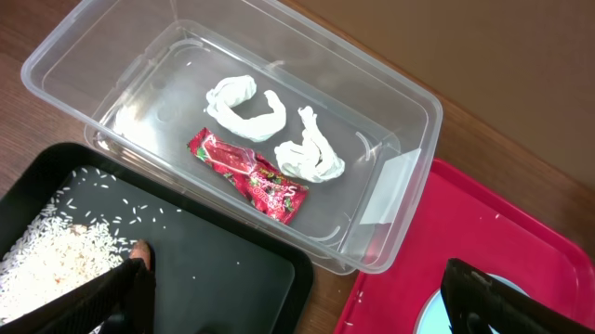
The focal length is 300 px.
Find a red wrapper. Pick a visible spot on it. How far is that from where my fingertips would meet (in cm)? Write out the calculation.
Where the fingertips would meet: at (294, 274), depth ≈ 9.5 cm
Red wrapper: at (275, 195), depth ≈ 32.2 cm
Ahead = object depth − fingertip depth = 32.2 − 9.5 = 22.7 cm
Right of the fingertips ≈ -2.3 cm
Down from the fingertips ≈ -0.5 cm
Distance = √(ahead² + right² + down²) = √(22.7² + (-2.3)² + (-0.5)²) = 22.8 cm
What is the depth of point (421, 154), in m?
0.285
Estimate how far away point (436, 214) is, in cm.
37.7
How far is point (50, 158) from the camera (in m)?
0.267
